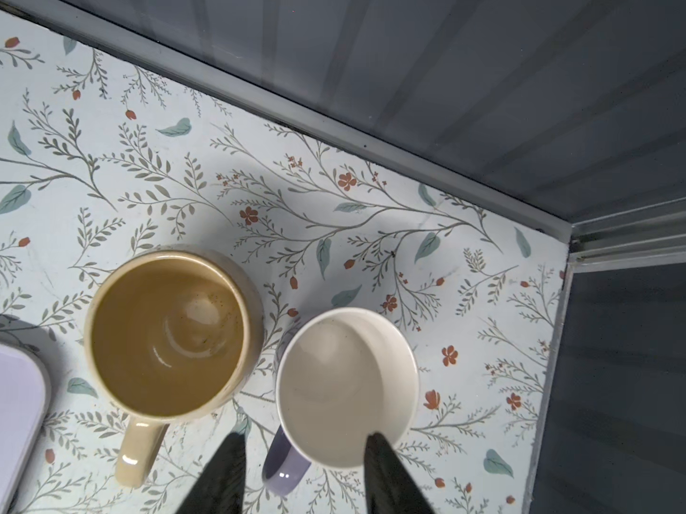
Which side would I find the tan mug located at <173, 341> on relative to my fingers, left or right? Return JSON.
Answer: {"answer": "left"}
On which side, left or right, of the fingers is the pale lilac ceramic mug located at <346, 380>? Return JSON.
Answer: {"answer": "right"}
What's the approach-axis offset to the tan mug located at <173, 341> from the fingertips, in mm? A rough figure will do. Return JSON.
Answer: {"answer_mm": 130}
